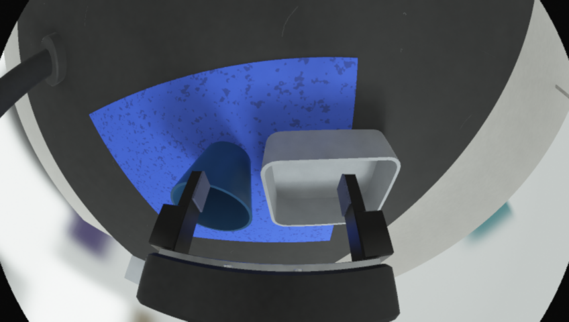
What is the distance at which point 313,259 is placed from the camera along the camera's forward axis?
1.561 feet

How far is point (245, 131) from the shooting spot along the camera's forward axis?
0.663ft

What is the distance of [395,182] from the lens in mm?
253

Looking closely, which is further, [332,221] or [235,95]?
[332,221]

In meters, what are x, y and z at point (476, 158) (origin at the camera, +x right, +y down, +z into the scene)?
(1.718, -0.021, 1.055)

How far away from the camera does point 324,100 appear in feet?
0.57

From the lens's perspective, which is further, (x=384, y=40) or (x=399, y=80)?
(x=399, y=80)

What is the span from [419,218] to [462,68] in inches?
84.82

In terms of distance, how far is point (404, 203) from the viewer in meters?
0.29

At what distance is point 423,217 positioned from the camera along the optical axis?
1657mm

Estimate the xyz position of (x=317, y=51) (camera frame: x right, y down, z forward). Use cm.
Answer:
(2.9, -9.6, 14.4)

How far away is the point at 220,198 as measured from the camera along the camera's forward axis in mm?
228

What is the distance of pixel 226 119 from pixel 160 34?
11.9cm

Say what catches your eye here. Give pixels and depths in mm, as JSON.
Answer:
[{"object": "tray", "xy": [319, 181], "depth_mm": 248}, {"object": "cup", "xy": [225, 177], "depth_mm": 163}]

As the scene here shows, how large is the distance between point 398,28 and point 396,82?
0.06 metres

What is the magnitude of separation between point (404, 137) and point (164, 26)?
11.53 inches

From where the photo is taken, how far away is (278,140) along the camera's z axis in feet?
0.62
